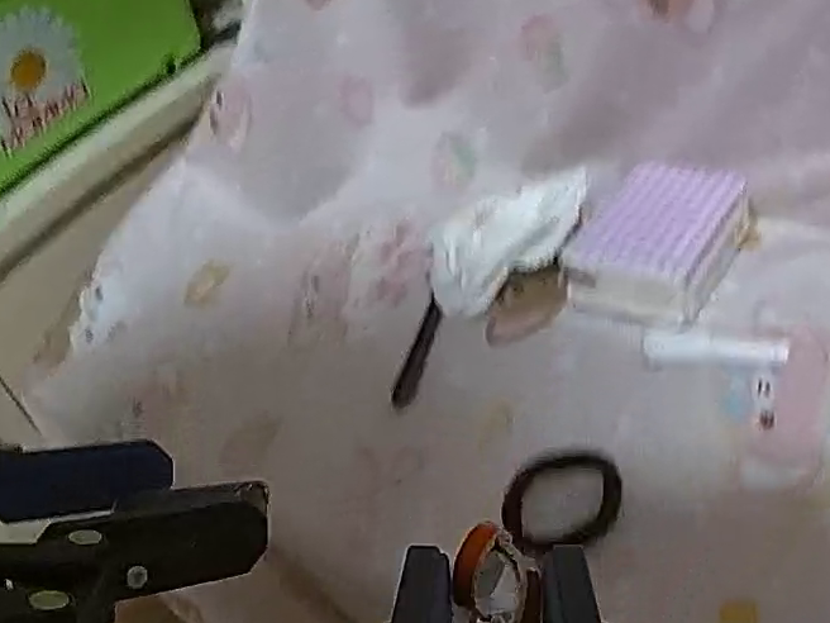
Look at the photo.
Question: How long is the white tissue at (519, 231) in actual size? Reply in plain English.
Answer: Roughly 80 millimeters.

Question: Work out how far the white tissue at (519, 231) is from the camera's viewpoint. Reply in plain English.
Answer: 319 millimeters.

